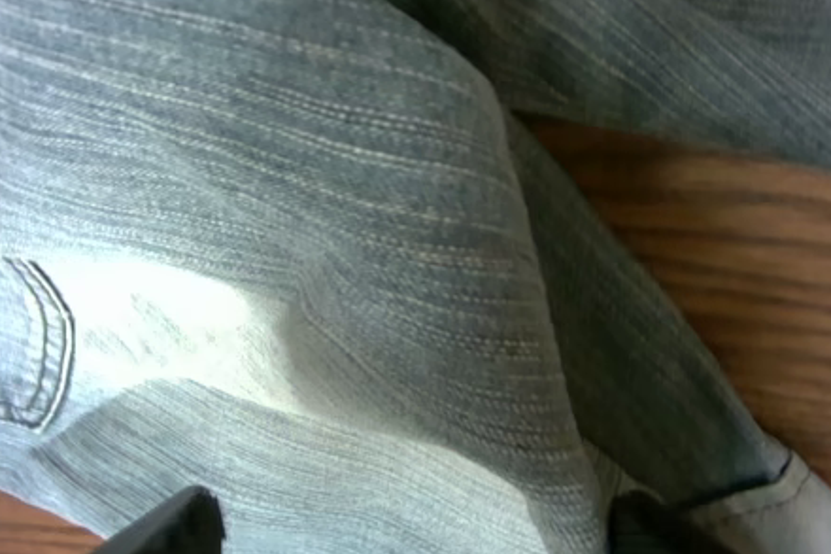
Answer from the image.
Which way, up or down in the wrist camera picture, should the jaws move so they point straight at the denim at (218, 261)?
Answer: Up, in its own frame.
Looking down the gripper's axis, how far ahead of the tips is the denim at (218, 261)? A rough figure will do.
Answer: Roughly 2in ahead of the tips.
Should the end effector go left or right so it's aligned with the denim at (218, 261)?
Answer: Hmm, left.
